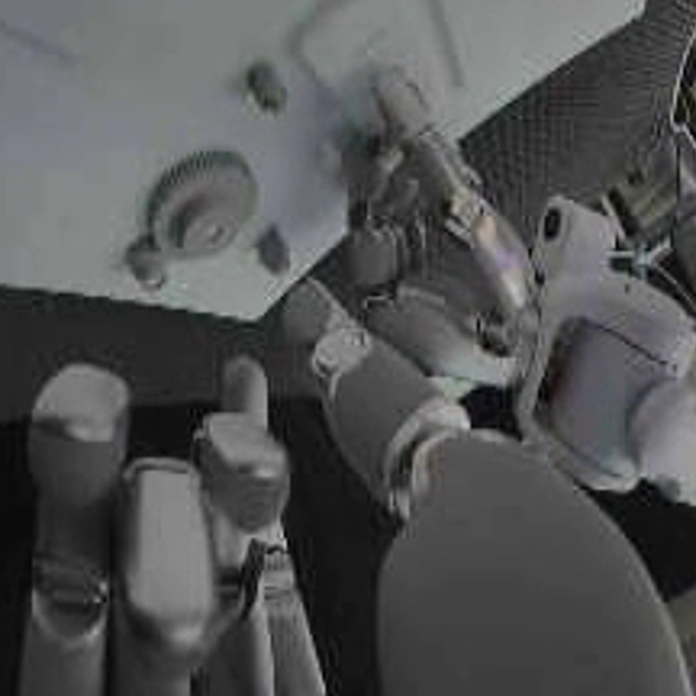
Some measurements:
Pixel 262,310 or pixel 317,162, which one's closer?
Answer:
pixel 317,162
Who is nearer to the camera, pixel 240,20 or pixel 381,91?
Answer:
pixel 240,20
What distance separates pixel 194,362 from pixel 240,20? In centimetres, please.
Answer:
approximately 28.5cm
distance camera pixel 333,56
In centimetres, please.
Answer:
approximately 19.4cm
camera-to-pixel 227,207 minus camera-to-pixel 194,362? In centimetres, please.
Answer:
approximately -17.9cm
